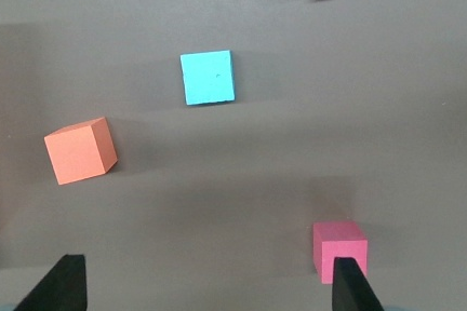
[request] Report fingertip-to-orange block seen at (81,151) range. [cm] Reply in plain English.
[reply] approx 38.3 centimeters
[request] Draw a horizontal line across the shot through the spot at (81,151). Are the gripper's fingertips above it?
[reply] No.
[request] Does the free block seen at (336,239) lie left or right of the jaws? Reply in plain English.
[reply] Right.
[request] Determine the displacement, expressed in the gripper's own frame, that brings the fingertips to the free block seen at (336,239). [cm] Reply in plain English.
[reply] It's 13.7 centimeters right, 13.8 centimeters down and 36.3 centimeters forward in the gripper's frame.
